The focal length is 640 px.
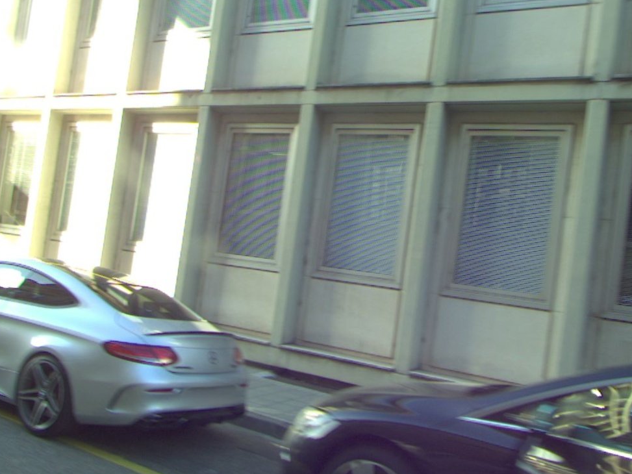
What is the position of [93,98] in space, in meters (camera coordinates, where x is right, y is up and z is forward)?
(-4.13, 2.47, 11.75)

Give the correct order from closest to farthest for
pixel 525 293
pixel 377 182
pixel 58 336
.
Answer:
pixel 58 336 → pixel 525 293 → pixel 377 182

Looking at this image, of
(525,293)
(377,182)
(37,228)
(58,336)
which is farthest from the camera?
(37,228)

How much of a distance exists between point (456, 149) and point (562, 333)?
2.67 m

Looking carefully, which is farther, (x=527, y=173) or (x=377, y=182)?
(x=377, y=182)

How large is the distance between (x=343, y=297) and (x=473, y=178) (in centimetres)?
239

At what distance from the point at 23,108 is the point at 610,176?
10674mm

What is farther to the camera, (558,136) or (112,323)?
(558,136)

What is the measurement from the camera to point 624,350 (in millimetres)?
7554

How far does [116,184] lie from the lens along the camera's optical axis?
11.3 m

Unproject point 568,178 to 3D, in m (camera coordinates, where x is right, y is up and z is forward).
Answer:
(3.08, 0.68, 8.07)

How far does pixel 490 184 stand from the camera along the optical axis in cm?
853

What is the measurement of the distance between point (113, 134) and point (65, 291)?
6.40 m

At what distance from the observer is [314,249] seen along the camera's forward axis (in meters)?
9.61

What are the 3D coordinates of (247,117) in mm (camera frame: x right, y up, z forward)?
(-1131, 1865, 10451)

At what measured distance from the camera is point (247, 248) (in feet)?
33.3

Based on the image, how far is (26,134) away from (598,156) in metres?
10.7

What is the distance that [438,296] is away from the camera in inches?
341

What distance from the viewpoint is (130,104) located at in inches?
443

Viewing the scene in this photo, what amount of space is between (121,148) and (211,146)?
193 cm

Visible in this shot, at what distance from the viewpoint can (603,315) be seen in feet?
25.3

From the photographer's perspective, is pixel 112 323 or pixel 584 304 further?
pixel 584 304

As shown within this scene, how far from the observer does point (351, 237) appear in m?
9.40
